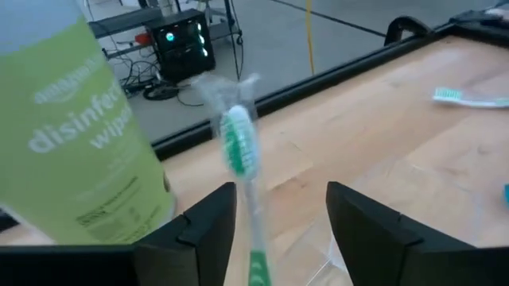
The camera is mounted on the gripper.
Would you say the toothbrush at (446,95) is left or right of the gripper? Answer: right
Given the gripper's current pointing direction, how far ahead of the fingertips is the toothbrush at (446,95)? Roughly is fine. Answer: 24 cm
